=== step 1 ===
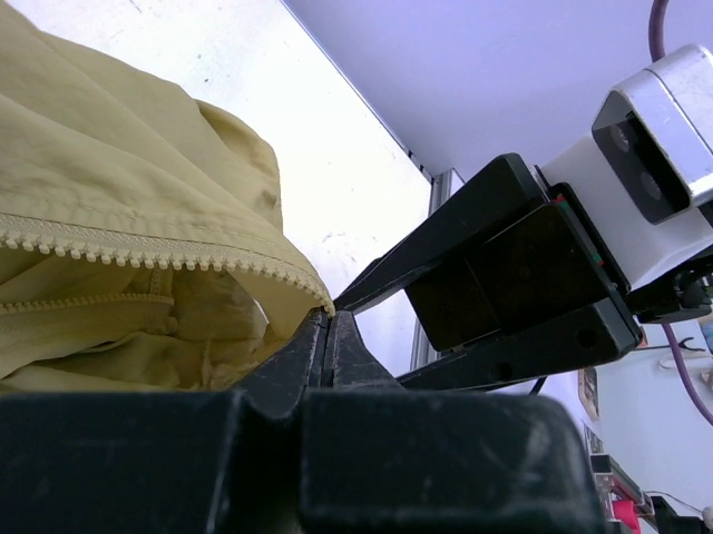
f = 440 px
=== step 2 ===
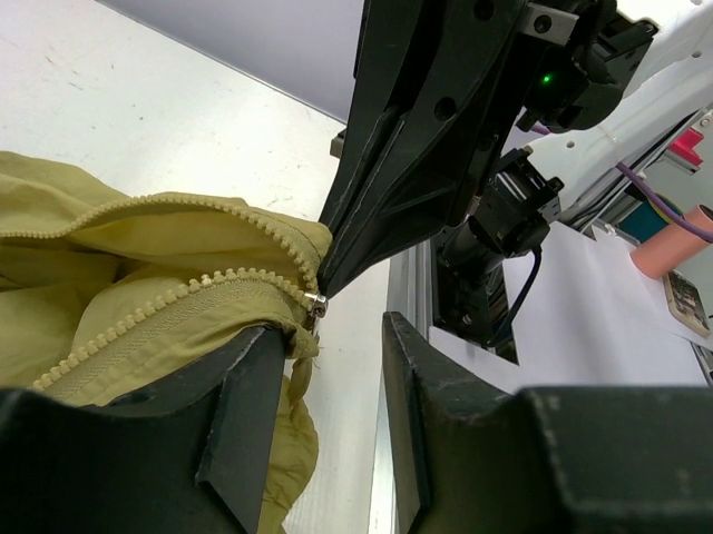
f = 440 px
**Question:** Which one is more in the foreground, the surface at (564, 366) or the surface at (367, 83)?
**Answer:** The surface at (367, 83)

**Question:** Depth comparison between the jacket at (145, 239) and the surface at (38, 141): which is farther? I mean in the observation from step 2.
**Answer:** The surface at (38, 141)

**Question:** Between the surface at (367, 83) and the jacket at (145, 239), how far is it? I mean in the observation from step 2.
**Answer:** Approx. 0.112 m

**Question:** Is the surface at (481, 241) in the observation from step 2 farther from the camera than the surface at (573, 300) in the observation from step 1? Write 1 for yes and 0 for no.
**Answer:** 1

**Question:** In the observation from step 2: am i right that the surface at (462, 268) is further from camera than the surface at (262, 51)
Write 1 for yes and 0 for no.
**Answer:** 0

